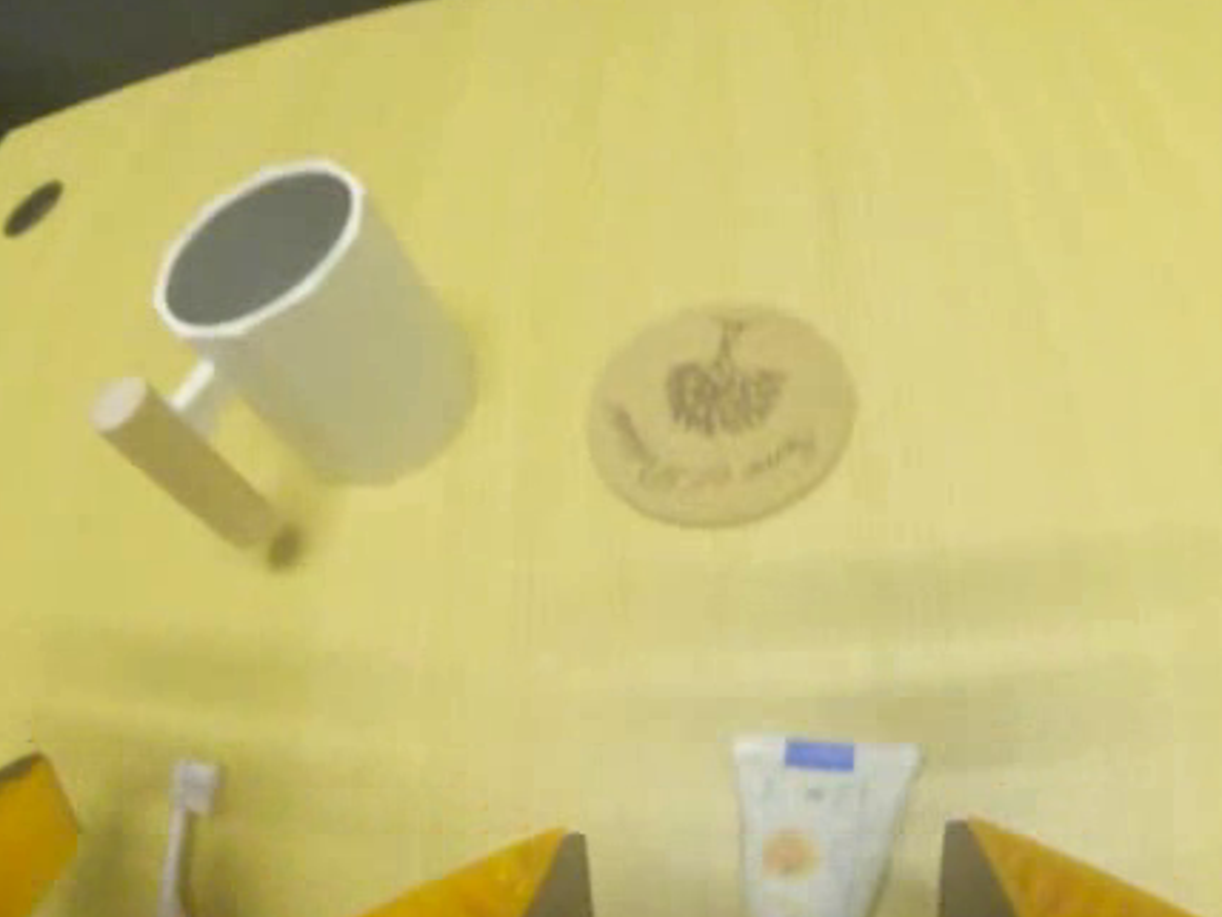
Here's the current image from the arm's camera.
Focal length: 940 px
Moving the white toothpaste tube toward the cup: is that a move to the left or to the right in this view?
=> left
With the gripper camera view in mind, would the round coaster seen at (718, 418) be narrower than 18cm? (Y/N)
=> Y
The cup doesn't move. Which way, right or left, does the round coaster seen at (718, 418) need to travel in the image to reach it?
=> left
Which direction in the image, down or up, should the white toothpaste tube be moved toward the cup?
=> up
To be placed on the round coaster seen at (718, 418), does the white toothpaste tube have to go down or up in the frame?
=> up
